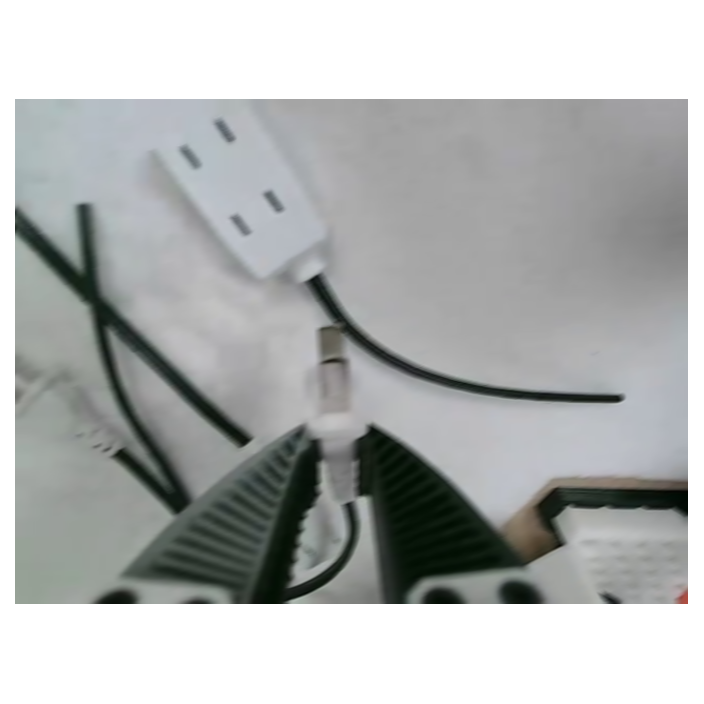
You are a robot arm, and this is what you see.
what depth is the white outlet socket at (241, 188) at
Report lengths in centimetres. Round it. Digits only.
14
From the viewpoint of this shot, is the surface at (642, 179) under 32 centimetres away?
Yep
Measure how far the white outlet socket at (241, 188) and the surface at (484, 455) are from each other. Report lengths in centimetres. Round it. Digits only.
14
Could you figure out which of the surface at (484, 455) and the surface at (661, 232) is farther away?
surface at (484, 455)
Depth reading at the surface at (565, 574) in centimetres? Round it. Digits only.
19
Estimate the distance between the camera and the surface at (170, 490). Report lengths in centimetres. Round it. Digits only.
20
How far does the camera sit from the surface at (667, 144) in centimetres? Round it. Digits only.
15
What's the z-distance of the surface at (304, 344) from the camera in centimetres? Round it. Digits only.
17
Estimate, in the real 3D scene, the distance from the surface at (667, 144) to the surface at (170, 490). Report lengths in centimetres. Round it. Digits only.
22
